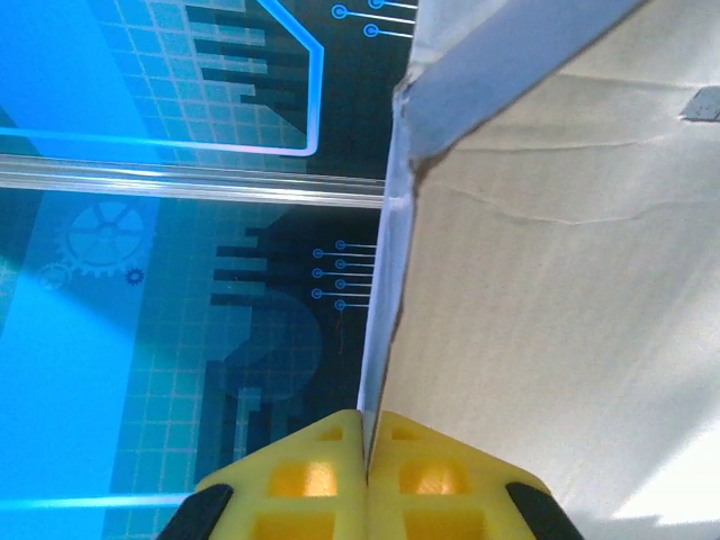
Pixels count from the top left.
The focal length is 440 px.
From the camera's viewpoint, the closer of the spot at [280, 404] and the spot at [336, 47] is the spot at [336, 47].
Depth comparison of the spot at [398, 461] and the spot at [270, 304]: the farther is the spot at [270, 304].
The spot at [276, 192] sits 773 millimeters from the camera.
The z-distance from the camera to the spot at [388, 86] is 589 millimeters.
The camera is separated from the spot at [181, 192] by 765 millimeters.
